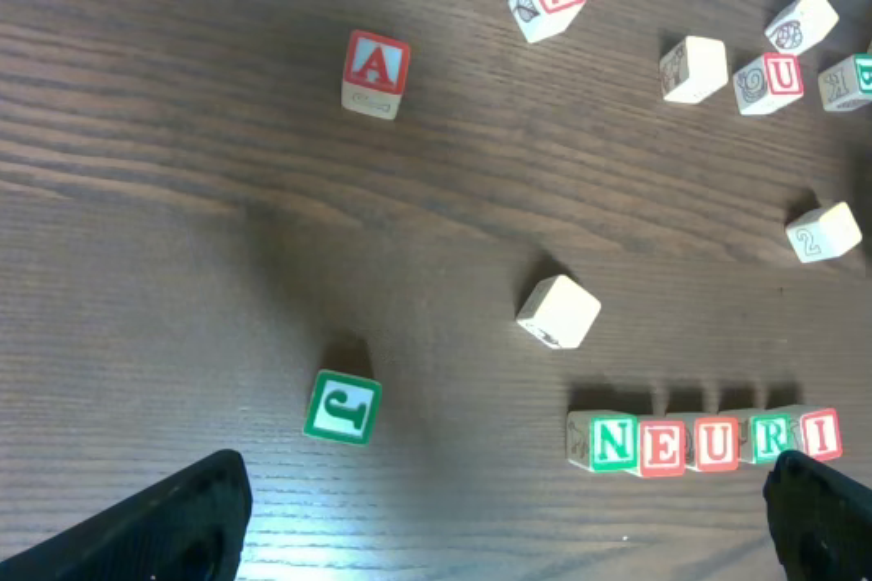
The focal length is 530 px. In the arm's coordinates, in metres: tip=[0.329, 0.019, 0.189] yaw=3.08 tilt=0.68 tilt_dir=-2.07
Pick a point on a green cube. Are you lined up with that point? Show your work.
Green cube: pixel (345, 399)
Going straight down, the gripper lands at: (379, 409)
Gap right in the image ≈ -0.019 m
Gap up in the image ≈ 0.007 m
Image right, in the arm's axes = (cos(yaw), sin(yaw)) = (cos(3.08), sin(3.08)) = (-0.998, 0.062)
Image up, in the arm's axes = (-sin(yaw), cos(yaw)) = (-0.062, -0.998)
Move = gap right × image right + gap up × image up = -0.019 × (-0.998, 0.062) + 0.007 × (-0.062, -0.998) = (0.019, -0.008) m
New position = tip + move = (0.329, 0.019) + (0.019, -0.008) = (0.348, 0.011) m
Length of the move = √(0.019² + (-0.008)²) = 0.021 m
Lined up (within 0.02 m)? 0.021 ≥ 0.02, so no
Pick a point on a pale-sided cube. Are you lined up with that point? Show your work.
Pale-sided cube: pixel (693, 66)
Going straight down, the gripper lands at: (379, 409)
Gap right in the image ≈ 0.180 m
Gap up in the image ≈ 0.212 m
Image right, in the arm's axes = (cos(yaw), sin(yaw)) = (cos(3.08), sin(3.08)) = (-0.998, 0.062)
Image up, in the arm's axes = (-sin(yaw), cos(yaw)) = (-0.062, -0.998)
Move = gap right × image right + gap up × image up = 0.180 × (-0.998, 0.062) + 0.212 × (-0.062, -0.998) = (-0.193, -0.200) m
New position = tip + move = (0.329, 0.019) + (-0.193, -0.200) = (0.136, -0.181) m
Length of the move = √((-0.193)² + (-0.200)²) = 0.278 m
Lined up (within 0.02 m)? 0.278 ≥ 0.02, so no
